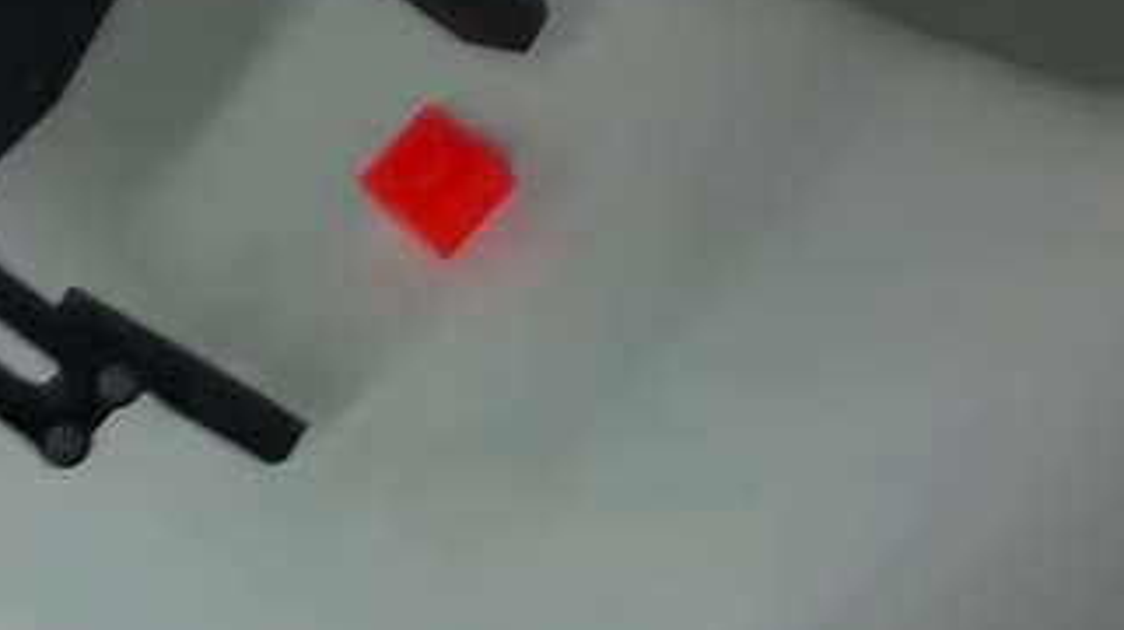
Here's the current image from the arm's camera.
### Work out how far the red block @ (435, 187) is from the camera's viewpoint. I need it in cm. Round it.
Around 31cm.

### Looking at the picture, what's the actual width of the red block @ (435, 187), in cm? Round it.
Around 2cm.

